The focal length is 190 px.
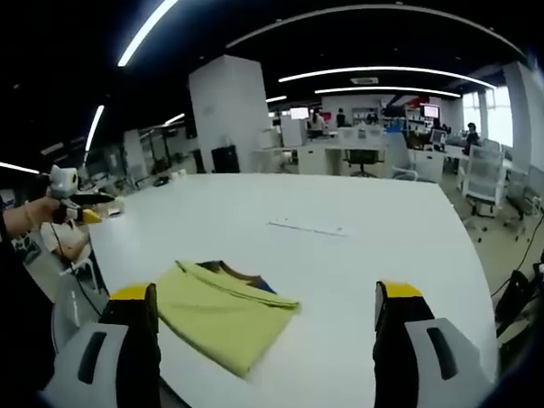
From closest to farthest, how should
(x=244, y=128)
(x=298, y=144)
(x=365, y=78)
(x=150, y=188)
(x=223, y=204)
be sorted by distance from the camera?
(x=223, y=204) < (x=150, y=188) < (x=298, y=144) < (x=244, y=128) < (x=365, y=78)

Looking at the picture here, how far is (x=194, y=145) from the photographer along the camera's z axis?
3579 millimetres

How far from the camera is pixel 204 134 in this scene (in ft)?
10.694

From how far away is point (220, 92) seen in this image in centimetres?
280.5

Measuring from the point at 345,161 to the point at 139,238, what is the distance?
3.165m

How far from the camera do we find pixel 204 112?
3095 mm

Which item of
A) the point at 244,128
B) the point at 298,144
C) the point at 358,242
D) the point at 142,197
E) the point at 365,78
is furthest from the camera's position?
the point at 365,78

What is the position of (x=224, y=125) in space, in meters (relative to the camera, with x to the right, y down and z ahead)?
(-0.807, -1.330, 2.995)

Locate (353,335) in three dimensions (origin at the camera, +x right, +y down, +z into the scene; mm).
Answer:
(145, 231, 256)

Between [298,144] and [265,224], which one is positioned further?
[298,144]

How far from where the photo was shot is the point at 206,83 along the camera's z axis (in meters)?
2.845

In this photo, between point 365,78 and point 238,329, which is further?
point 365,78

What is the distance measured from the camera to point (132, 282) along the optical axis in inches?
16.99

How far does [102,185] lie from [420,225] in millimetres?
6084

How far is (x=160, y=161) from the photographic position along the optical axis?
5.154 m

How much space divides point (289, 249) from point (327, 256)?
0.373ft

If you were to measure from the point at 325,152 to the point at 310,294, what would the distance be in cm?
223.8

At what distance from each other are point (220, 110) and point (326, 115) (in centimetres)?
427.2

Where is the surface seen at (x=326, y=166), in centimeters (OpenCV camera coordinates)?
(71.2, -49.0, 241.1)

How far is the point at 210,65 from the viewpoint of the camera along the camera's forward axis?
265.5 cm

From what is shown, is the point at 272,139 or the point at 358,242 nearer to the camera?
the point at 358,242

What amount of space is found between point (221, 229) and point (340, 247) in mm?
424

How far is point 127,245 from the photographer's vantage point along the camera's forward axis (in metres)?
0.635
